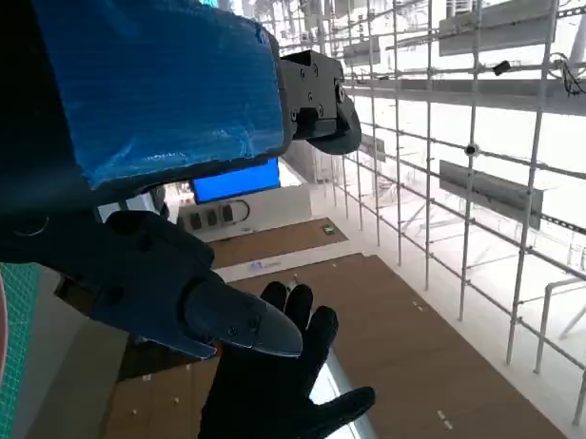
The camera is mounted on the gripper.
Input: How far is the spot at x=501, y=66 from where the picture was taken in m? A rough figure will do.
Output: 2.5 meters
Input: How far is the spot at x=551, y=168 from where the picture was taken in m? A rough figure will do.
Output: 2.4 meters
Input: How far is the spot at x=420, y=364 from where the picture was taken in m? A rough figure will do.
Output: 2.5 meters
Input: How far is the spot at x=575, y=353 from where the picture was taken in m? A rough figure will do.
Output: 2.4 meters
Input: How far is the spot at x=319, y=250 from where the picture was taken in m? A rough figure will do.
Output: 4.4 meters
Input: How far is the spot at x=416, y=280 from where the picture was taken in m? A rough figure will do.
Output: 3.6 meters
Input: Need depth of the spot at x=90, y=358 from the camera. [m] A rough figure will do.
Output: 2.4 meters
